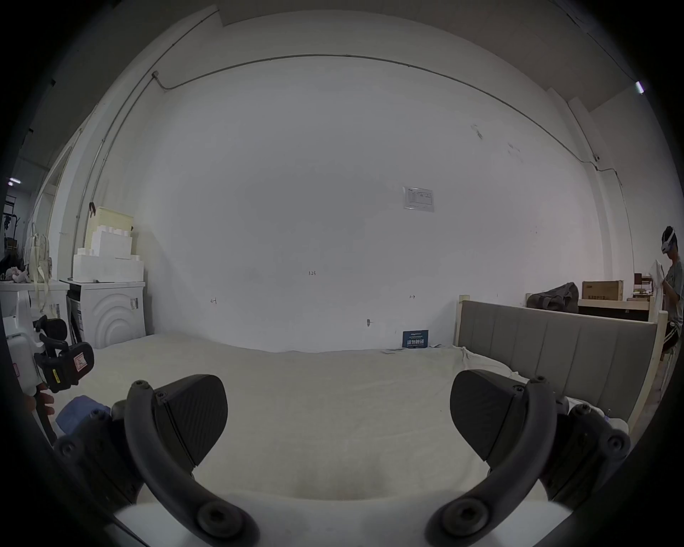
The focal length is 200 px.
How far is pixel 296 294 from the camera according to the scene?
1144 millimetres

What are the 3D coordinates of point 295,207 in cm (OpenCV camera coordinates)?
(-28.3, -40.5, 116.1)

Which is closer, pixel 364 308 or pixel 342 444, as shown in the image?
pixel 342 444

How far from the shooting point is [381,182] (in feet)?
3.929

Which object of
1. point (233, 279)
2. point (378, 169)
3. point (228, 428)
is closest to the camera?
point (228, 428)

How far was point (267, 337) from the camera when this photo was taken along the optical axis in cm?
112.2

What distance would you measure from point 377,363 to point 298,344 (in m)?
0.477

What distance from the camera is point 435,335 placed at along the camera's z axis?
1187mm

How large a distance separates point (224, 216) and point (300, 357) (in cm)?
98.2

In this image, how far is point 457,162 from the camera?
124.1cm

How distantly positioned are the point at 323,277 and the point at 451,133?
1.555 metres

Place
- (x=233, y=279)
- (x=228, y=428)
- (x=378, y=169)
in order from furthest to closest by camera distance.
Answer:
1. (x=378, y=169)
2. (x=233, y=279)
3. (x=228, y=428)

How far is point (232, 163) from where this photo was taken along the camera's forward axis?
114.1 centimetres

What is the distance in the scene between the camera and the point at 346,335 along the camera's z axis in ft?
3.778

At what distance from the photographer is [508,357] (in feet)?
2.088

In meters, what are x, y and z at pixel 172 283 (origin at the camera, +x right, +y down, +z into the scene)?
(-1.191, 0.067, 1.096)

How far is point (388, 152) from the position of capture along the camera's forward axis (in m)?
1.206

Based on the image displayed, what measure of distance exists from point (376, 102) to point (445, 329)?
177.9cm

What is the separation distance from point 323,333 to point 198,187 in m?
1.332

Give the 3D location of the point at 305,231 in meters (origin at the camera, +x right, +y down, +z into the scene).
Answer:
(-0.216, -0.249, 1.161)

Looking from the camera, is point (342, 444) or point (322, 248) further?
point (322, 248)

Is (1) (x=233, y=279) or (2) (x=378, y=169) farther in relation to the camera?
(2) (x=378, y=169)

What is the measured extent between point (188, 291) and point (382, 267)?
4.198ft
